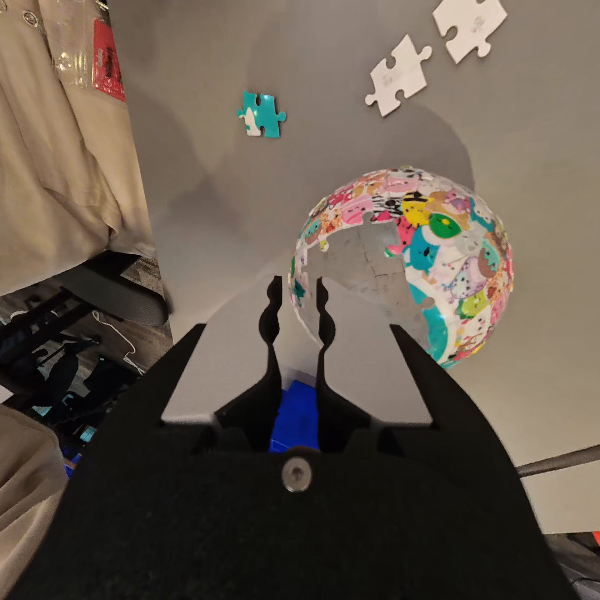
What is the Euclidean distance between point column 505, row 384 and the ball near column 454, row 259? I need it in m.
0.259 m

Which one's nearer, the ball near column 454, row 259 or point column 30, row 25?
the ball near column 454, row 259

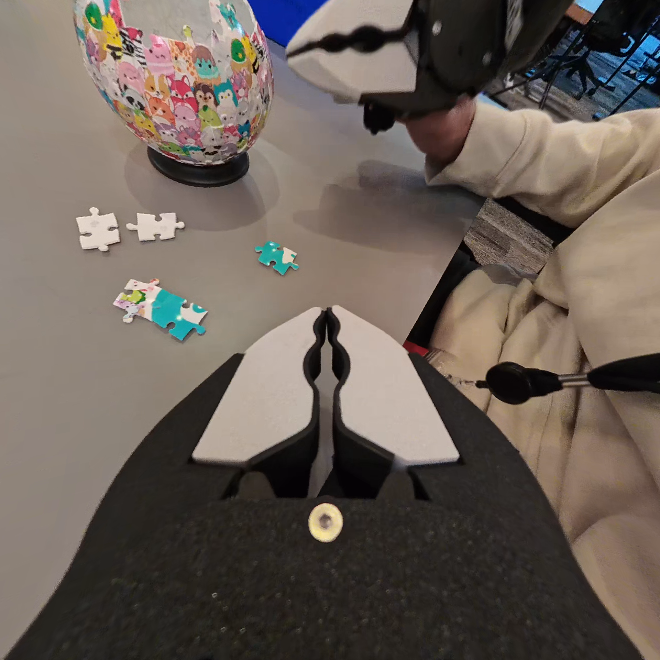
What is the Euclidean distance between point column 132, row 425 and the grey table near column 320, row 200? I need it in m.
0.252 m

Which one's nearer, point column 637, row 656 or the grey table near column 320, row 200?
point column 637, row 656

